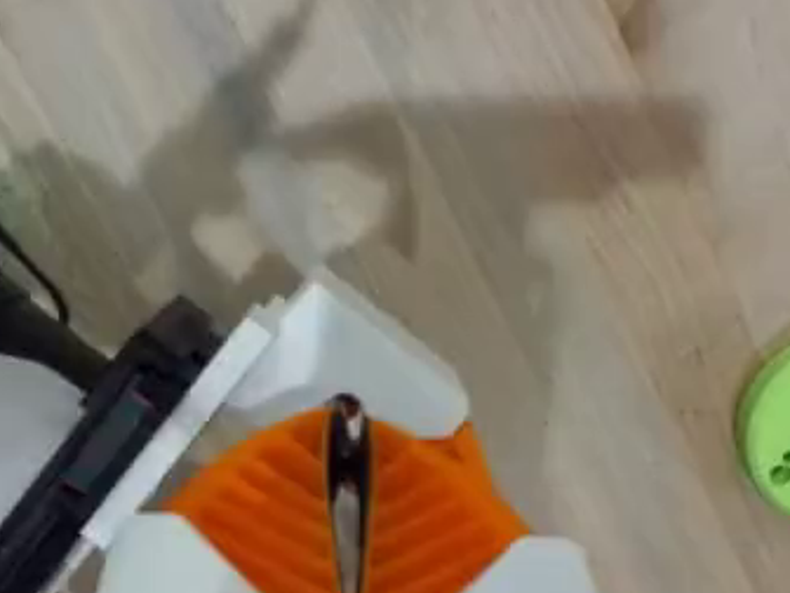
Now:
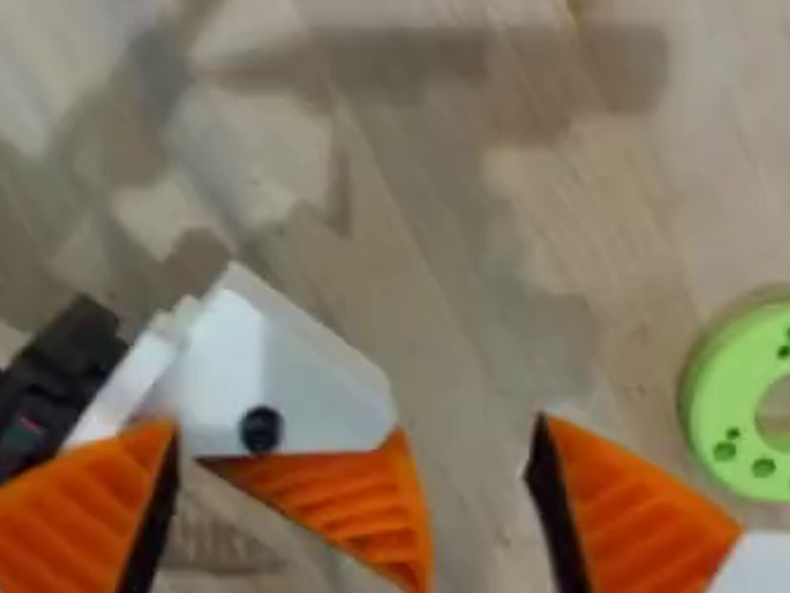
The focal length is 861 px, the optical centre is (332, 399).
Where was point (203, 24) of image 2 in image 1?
[286, 61]
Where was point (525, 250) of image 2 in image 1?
[583, 275]
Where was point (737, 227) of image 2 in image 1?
out of view
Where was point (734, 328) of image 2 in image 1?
[789, 352]
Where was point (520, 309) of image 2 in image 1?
[578, 332]
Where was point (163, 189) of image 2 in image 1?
[240, 216]
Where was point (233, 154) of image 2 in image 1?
[309, 182]
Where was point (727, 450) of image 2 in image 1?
[784, 473]
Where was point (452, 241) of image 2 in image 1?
[513, 265]
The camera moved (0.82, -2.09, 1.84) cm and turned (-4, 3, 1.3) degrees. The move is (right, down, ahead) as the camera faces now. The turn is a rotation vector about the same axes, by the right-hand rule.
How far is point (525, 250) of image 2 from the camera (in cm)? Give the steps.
Same point in image 1: (583, 275)
Lens distortion: small
With the camera's turn undone = (583, 275) rotated by (4, -3, -1.3) degrees = (534, 210)
Disparity in y = 210 − 250 = -40 px
Pixels from centre = 210 − 399 = -189 px
Depth = (focal length × move down − pixels from centre × move ahead) ÷ disparity = (861 × (-2.09) − (-189) × 1.84) ÷ (-40) = (-1799.49 − (-347.76)) ÷ (-40) = -1451.73 ÷ (-40) = 36.3 cm
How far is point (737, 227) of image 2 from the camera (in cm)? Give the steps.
Same point in image 1: out of view, so can't triangulate
Depth ≈ 35.9 cm
